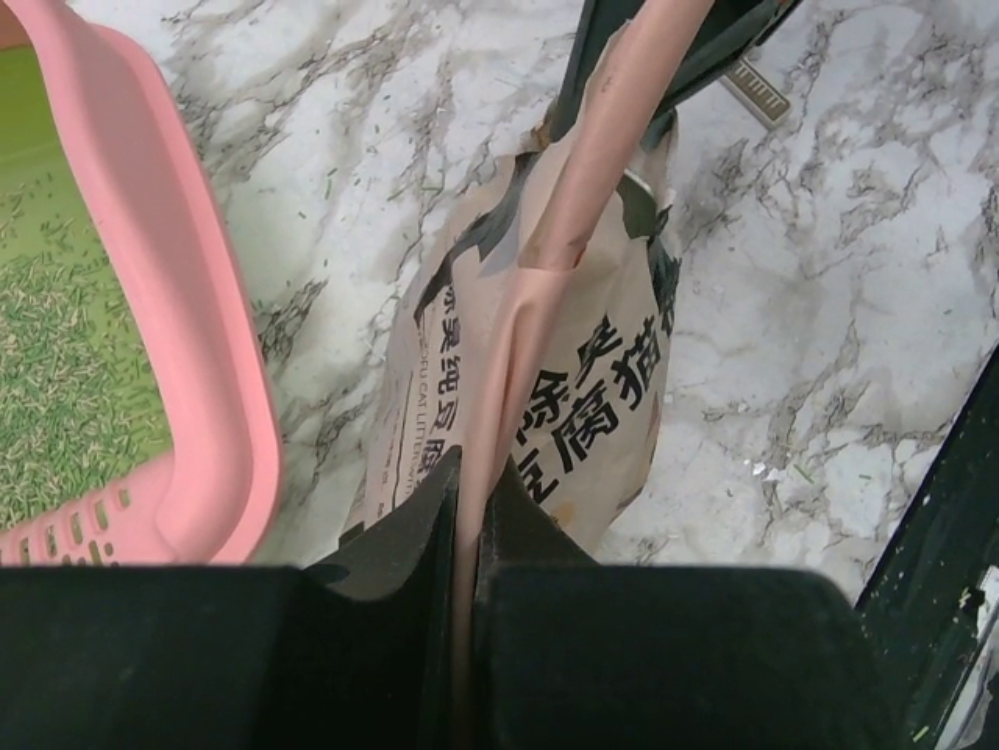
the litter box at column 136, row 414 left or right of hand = left
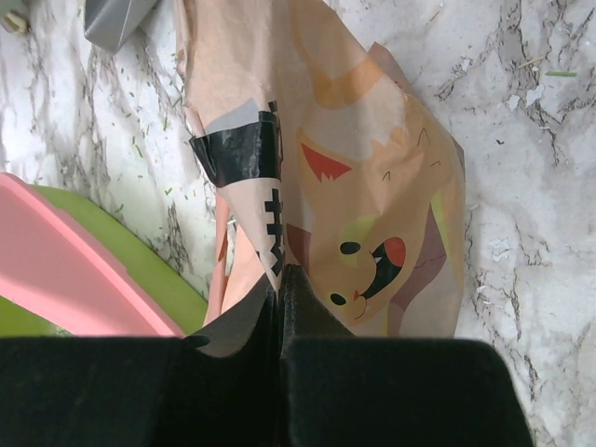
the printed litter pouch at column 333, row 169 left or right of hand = right
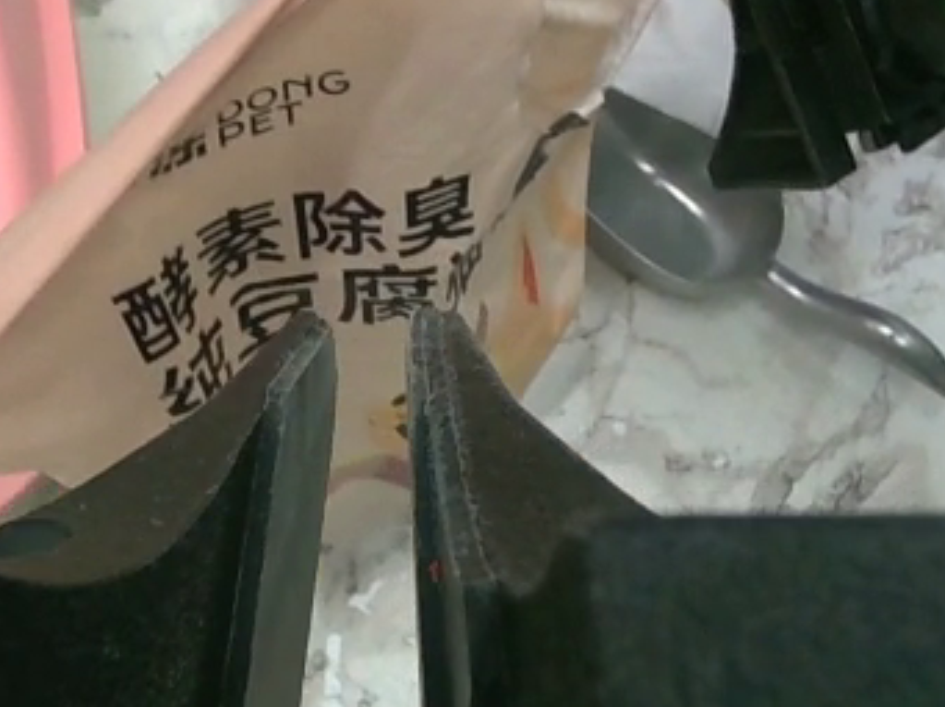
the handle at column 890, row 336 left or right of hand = right
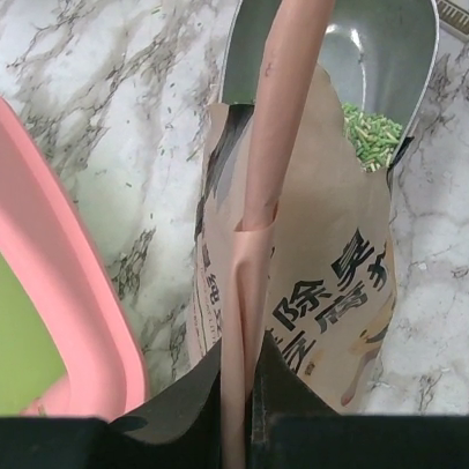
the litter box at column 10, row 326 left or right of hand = left
